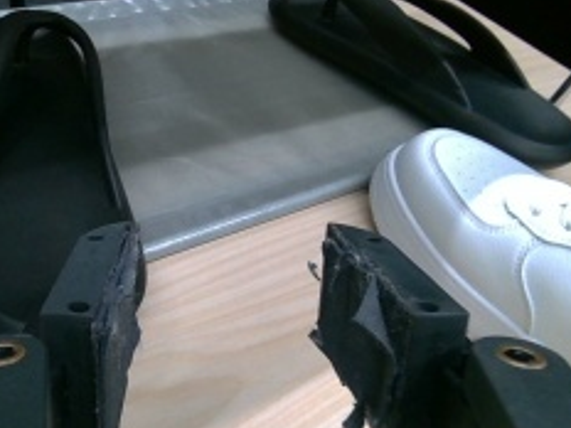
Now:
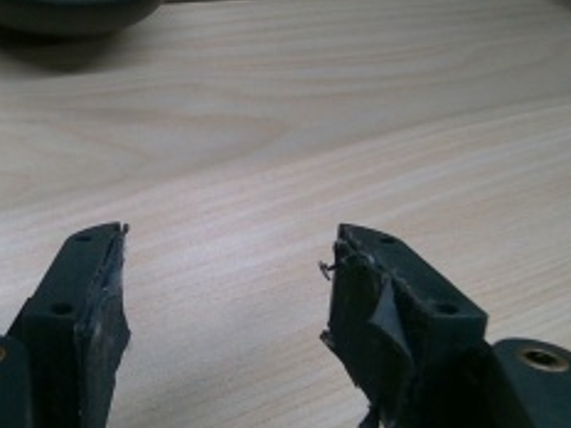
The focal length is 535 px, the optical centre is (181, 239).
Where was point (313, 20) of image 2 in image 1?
[261, 248]
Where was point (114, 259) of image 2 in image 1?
on the gripper
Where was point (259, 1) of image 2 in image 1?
[216, 236]
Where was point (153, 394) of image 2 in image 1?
out of view
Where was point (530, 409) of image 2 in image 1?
on the gripper
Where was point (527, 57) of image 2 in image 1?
hidden
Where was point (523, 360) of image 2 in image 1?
on the gripper
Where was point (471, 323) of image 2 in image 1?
on the gripper
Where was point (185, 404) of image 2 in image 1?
out of view
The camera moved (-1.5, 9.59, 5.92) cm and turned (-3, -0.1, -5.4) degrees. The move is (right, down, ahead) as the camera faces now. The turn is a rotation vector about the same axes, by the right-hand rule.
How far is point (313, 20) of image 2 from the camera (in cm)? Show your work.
In image 1: (261, 248)
Lens distortion: small
With the camera's turn undone = (261, 248) rotated by (3, 0.1, 5.4) degrees = (262, 228)
Disparity in y = 228 − 20 = 208 px
Pixels from centre = 228 − 239 = -11 px
Depth = (focal length × move down − pixels from centre × move ahead) ÷ disparity = (535 × 9.59 − (-11) × 5.92) ÷ 208 = (5130.65 − (-65.12)) ÷ 208 = 5195.77 ÷ 208 = 25.0 cm
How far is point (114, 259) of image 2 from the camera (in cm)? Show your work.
In image 1: it moves with the camera, so can't triangulate
Depth by eye ≈ 9.2 cm
